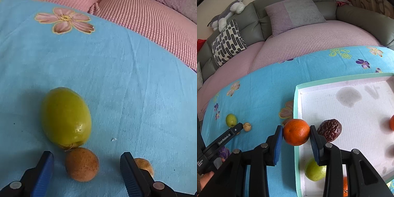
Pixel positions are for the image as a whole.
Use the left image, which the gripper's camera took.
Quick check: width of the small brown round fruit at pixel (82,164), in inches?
About 1.0in
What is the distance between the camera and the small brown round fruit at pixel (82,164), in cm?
About 10.8cm
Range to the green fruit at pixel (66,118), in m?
About 0.110m
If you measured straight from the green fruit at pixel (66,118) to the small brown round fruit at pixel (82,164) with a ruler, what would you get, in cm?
About 3.4cm
